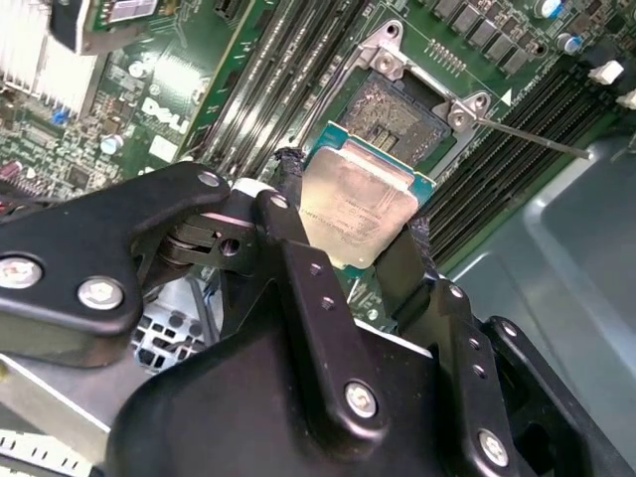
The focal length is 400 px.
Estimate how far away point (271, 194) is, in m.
0.11
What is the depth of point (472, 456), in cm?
6.3
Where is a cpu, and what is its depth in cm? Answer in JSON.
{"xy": [357, 208], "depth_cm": 14.5}
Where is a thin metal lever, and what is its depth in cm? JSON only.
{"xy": [538, 139], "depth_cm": 15.3}
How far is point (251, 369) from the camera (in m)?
0.07
